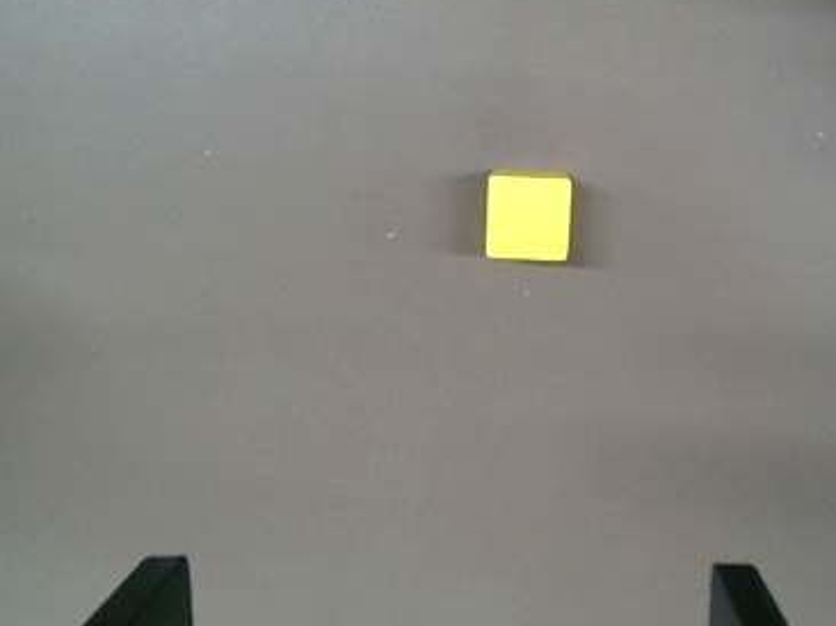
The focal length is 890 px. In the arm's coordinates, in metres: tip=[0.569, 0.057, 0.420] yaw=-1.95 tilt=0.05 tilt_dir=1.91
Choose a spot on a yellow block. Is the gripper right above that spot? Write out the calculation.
Yellow block: pixel (528, 204)
Spot straight below the gripper: (519, 258)
Gap right in the image ≈ 0.007 m
Gap up in the image ≈ 0.038 m
Image right, in the arm's axes = (cos(yaw), sin(yaw)) = (cos(-1.95), sin(-1.95)) = (-0.370, -0.929)
Image up, in the arm's axes = (-sin(yaw), cos(yaw)) = (0.929, -0.370)
Move = gap right × image right + gap up × image up = 0.007 × (-0.370, -0.929) + 0.038 × (0.929, -0.370) = (0.033, -0.021) m
Goal = tip + move = (0.569, 0.057) + (0.033, -0.021) = (0.602, 0.036) m
Distance to move = √(0.033² + (-0.021)²) = 0.039 m
Lined up (within 0.02 m)? 0.039 ≥ 0.02, so no
